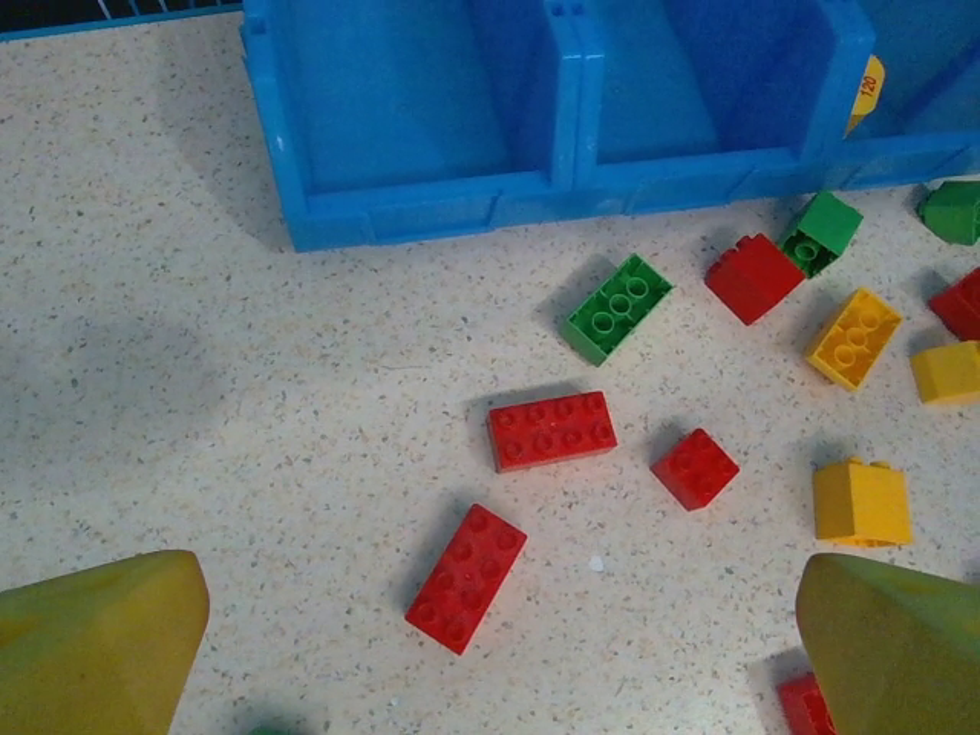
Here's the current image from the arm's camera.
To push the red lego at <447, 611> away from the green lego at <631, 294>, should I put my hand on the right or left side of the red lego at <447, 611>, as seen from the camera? right
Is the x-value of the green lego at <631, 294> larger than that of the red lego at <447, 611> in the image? yes
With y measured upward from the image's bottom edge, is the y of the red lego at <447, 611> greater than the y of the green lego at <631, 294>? no
